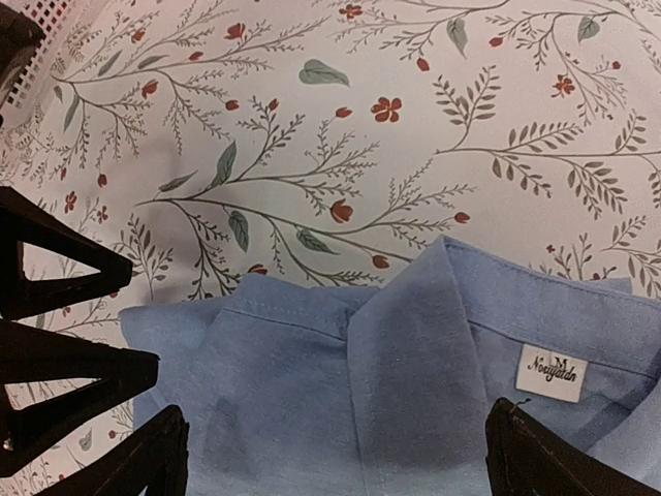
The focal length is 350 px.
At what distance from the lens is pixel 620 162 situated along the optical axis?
145mm

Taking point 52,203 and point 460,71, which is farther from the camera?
point 52,203

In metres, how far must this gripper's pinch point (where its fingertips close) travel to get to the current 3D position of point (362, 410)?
0.02

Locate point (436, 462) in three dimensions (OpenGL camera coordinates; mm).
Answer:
(35, -72, -99)

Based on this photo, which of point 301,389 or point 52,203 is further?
point 52,203

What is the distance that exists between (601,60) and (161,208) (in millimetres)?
289

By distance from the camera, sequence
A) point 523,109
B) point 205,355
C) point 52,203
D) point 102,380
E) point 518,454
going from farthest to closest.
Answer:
point 52,203 > point 523,109 > point 205,355 > point 102,380 > point 518,454

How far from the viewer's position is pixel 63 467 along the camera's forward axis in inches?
7.34

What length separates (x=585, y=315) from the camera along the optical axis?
122 mm

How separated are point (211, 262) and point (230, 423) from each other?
9.3 centimetres

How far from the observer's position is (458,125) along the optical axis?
0.545 feet

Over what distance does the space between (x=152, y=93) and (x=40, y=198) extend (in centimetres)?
13.9

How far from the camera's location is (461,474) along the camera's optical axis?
0.320 feet

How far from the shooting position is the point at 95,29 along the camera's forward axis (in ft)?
0.83

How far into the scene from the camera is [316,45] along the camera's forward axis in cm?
19.0

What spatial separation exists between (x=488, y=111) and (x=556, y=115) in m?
0.04

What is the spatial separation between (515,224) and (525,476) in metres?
0.12

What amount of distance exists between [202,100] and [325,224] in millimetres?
118

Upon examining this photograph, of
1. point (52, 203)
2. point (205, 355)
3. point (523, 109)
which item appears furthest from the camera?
point (52, 203)

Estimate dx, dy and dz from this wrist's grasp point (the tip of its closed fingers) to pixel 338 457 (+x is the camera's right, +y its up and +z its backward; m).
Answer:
(0.001, -0.019, -0.011)

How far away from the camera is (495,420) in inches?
3.46

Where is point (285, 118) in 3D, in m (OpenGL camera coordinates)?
(-0.026, 0.071, -0.186)

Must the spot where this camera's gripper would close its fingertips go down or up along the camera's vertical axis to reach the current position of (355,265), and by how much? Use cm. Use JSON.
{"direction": "up", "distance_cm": 4.4}

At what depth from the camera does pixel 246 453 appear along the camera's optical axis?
108 millimetres

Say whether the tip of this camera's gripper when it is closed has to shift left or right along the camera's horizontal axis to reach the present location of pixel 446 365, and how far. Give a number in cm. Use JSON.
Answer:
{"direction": "right", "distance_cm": 3.7}

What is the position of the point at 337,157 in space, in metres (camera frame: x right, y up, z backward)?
(0.002, 0.045, -0.176)

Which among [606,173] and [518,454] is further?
[606,173]
